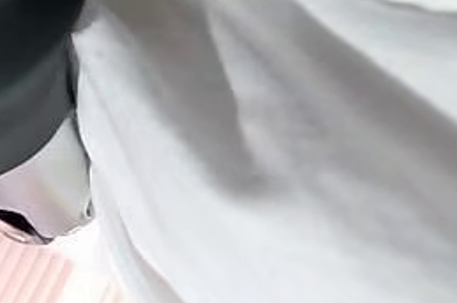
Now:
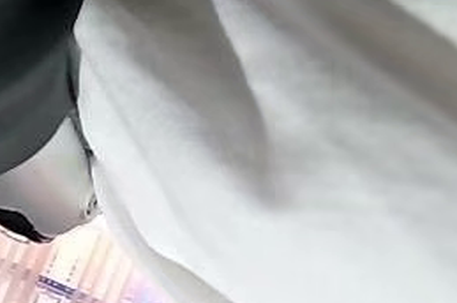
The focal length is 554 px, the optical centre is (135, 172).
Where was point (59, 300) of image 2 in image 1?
out of view
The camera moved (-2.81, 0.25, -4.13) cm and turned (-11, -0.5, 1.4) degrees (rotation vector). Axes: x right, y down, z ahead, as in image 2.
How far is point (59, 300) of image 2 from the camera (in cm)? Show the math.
In image 1: out of view, so can't triangulate
Depth by eye ≈ 160.8 cm
